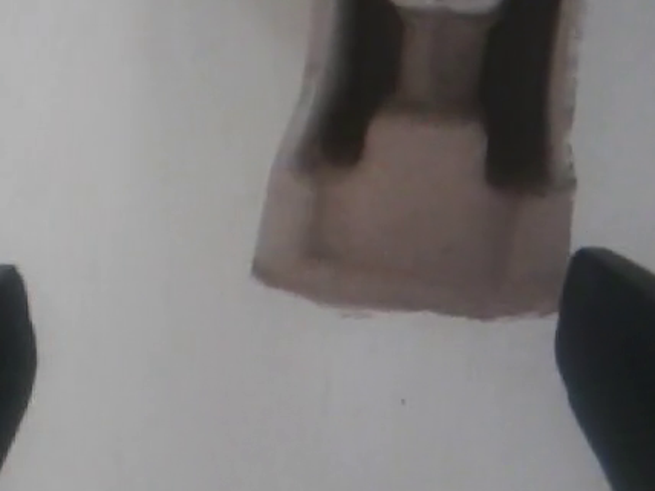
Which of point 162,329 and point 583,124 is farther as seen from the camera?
point 162,329

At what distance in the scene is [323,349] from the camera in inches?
9.42

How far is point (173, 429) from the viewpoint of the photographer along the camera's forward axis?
260 mm

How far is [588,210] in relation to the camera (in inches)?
8.27

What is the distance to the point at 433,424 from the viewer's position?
0.777 ft

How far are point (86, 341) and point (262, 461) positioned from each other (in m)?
0.072

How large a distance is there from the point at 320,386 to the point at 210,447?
4.6cm

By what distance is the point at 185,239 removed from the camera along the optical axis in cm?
24.1

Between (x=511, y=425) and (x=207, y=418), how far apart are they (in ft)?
0.318

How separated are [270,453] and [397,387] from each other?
0.049m

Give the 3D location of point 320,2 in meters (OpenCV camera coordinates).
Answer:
(-0.002, -0.070, 0.212)

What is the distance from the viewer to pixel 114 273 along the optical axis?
0.250 metres

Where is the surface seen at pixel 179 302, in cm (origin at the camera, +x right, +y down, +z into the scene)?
(-4.8, 1.8, 24.7)

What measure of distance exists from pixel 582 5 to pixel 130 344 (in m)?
0.174

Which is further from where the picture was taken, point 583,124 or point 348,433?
point 348,433

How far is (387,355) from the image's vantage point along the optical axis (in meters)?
0.235

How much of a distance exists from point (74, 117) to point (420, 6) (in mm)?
131

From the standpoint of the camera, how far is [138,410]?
0.857ft

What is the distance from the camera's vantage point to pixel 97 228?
24.8 centimetres

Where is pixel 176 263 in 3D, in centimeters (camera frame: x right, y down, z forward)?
(-4.9, 0.6, 24.4)

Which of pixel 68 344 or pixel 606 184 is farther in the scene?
pixel 68 344
